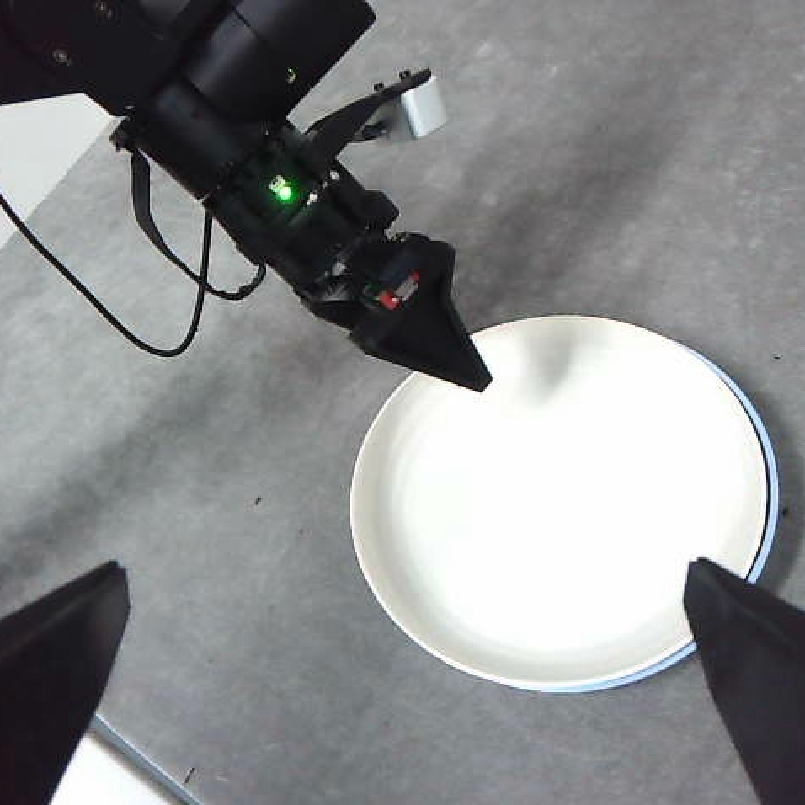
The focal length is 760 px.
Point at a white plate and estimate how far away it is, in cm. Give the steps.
Position in the image: (561, 507)
Edges: (351, 504), (777, 504)
Apparent size = 777 - 351 = 426 px
Physical size: about 21.3 cm
Distance = focal length * physical size / apparent size = 760 * 21.3 / 426 = 38.0 cm
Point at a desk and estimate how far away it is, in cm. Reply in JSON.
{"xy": [696, 169], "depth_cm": 48.8}
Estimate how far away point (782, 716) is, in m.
0.095
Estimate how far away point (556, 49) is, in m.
0.609
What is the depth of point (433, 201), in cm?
57.1
